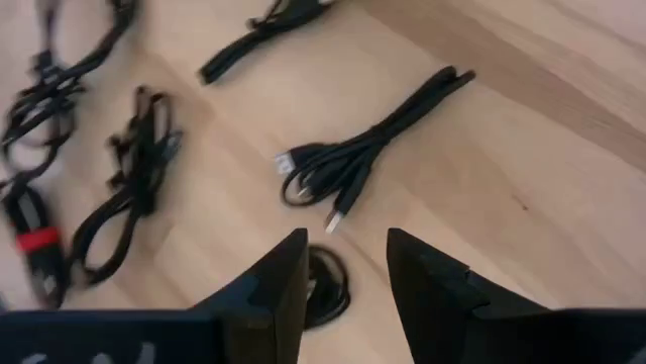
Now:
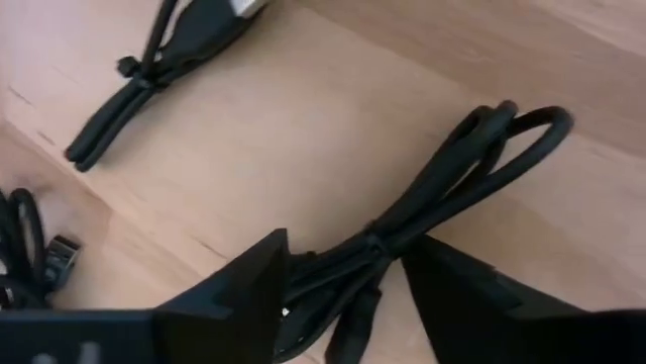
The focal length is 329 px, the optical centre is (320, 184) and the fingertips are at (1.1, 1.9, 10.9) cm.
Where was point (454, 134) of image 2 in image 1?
[425, 82]
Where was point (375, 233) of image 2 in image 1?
[374, 130]
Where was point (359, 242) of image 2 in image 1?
[364, 135]
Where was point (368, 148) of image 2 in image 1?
[378, 87]
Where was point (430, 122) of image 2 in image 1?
[413, 76]
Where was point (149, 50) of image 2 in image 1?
[267, 15]
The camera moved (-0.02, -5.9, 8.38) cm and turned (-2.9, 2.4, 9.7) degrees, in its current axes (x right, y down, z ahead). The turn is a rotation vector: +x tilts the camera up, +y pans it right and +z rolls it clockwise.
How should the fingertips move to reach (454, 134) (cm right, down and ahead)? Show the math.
Same point in image 1: (425, 82)
Lens distortion: small
With the camera's turn undone = (425, 82) rotated by (2.9, -2.4, -9.7) degrees = (392, 49)
Parallax in y = 49 − 134 = -85 px
Pixels from centre = 49 − 184 = -135 px
Depth = (focal length × move down − pixels from centre × move ahead) / parallax = (329 × (-5.9) − (-135) × 8.38) / (-85) = (-1941.1 − (-1131.3)) / (-85) = -809.8 / (-85) = 9.5 cm
Right of the camera = (x − centre x) × depth / focal length = (454 − 320) × 9.5 / 329 = 3.9 cm
Down from the camera = (y − centre y) × depth / focal length = (134 − 184) × 9.5 / 329 = -1.4 cm
Offset = (right, down, depth) − fingertips = (3.9, -1.4, 9.5) − (1.1, 1.9, 10.9) = (2.8, -3.3, -1.4) cm
Between the fingers? no
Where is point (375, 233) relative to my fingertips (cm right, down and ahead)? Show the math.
Same point in image 1: (374, 130)
Lens distortion: small
With the camera's turn undone = (374, 130) rotated by (2.9, -2.4, -9.7) degrees = (349, 106)
Parallax in y = 106 − 233 = -127 px
Pixels from centre = 106 − 184 = -78 px
Depth = (focal length × move down − pixels from centre × move ahead) / parallax = (329 × (-5.9) − (-78) × 8.38) / (-127) = (-1941.1 − (-653.64)) / (-127) = -1287.46 / (-127) = 10.1 cm
Right of the camera = (x − centre x) × depth / focal length = (375 − 320) × 10.1 / 329 = 1.7 cm
Down from the camera = (y − centre y) × depth / focal length = (233 − 184) × 10.1 / 329 = 1.5 cm
Offset = (right, down, depth) − fingertips = (1.7, 1.5, 10.1) − (1.1, 1.9, 10.9) = (0.6, -0.4, -0.8) cm
Between the fingers? yes
